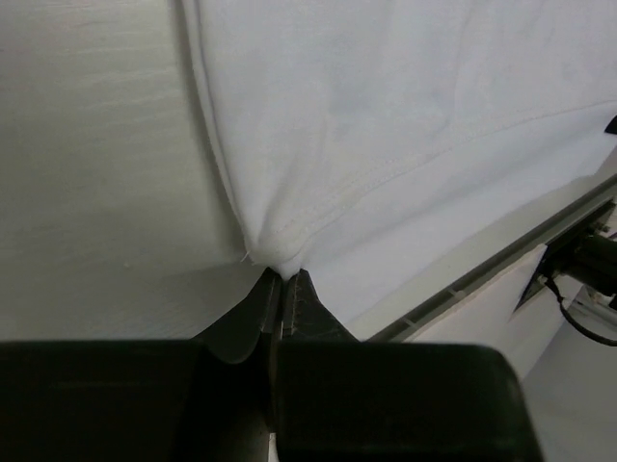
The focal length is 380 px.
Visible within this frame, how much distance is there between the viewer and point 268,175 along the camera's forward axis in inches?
5.28

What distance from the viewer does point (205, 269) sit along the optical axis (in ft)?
0.461

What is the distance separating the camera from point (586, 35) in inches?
8.78

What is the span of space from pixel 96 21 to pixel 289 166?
72mm

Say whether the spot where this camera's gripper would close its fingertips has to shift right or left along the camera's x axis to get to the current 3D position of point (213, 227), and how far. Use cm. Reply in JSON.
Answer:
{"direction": "left", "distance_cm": 2.5}

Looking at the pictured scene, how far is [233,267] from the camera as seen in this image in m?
0.148

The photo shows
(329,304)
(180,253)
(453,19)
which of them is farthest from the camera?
(329,304)

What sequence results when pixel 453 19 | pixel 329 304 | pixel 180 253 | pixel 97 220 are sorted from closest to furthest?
pixel 97 220, pixel 180 253, pixel 453 19, pixel 329 304

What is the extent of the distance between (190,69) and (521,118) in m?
0.206

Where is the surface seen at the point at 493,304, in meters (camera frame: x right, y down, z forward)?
(0.199, 0.073, 0.390)

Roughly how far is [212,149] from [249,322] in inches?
2.23

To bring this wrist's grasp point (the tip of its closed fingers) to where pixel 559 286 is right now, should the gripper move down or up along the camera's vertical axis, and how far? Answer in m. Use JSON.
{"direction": "down", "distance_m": 0.061}

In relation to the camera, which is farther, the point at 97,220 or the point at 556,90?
the point at 556,90

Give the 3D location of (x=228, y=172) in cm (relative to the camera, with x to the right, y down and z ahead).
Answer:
(-2.4, -2.0, 12.4)

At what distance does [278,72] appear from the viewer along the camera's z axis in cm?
11.6

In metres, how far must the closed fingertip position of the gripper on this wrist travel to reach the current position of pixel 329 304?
0.063

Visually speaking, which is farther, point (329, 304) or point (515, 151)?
point (515, 151)

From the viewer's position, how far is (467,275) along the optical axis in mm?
319

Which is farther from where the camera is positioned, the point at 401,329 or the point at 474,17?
the point at 401,329

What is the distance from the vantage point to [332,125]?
142mm

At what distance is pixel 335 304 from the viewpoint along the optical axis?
0.208 m

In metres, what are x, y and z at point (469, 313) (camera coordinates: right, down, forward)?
(0.158, 0.074, 0.355)

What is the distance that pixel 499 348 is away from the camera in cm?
52.3

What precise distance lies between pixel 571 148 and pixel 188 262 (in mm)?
318

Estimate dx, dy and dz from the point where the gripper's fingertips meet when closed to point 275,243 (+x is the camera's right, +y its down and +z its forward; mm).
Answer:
(-5, -13, -3)

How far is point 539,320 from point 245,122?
0.657 m

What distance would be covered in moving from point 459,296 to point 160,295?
27.2 centimetres
